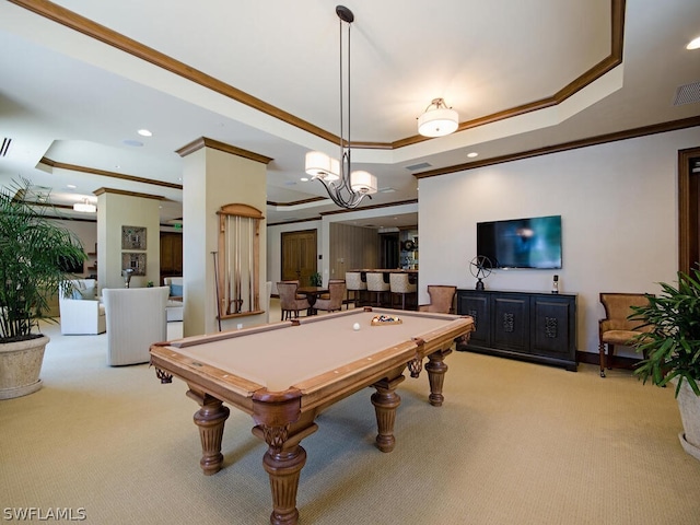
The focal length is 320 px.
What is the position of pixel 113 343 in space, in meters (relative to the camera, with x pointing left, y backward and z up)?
(2.88, -3.96, -0.99)

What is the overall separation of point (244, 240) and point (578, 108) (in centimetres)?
425

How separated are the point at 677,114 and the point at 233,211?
5.18m

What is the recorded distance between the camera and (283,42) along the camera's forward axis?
8.93ft

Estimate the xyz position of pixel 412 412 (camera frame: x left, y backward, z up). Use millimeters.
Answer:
(-540, -2787, -1290)

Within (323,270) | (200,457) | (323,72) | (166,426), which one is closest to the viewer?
(200,457)

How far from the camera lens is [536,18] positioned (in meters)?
2.45

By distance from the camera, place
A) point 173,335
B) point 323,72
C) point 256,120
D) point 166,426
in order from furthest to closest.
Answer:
point 173,335, point 256,120, point 323,72, point 166,426

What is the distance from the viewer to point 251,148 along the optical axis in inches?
174

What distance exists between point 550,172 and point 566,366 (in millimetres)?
2538

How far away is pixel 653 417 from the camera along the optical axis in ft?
8.84

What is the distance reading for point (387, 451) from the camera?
220 cm

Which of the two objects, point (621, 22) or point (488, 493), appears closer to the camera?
point (488, 493)

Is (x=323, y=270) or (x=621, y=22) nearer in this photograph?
(x=621, y=22)

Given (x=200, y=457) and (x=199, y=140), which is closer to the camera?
(x=200, y=457)

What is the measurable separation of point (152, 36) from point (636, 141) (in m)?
5.18

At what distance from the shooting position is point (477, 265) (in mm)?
5008

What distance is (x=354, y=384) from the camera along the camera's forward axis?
1575 mm

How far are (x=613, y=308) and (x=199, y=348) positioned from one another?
4487 mm

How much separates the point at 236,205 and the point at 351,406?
2986 millimetres

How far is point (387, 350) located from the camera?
1.92 m

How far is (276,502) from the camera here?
59.6 inches

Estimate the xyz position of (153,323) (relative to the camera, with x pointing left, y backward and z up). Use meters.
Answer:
(2.52, -4.18, -0.78)
